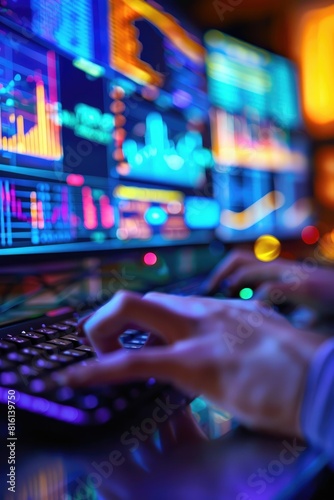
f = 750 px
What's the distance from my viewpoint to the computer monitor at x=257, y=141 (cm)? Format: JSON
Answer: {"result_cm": 131.4}
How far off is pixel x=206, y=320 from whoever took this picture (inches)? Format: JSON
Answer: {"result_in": 23.7}
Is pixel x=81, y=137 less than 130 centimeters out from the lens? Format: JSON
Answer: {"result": true}
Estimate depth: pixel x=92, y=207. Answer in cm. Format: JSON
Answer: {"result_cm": 90.0}
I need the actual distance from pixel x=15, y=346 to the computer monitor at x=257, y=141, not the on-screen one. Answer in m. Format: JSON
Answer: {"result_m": 0.799}
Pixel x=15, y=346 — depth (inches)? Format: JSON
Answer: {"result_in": 24.3}
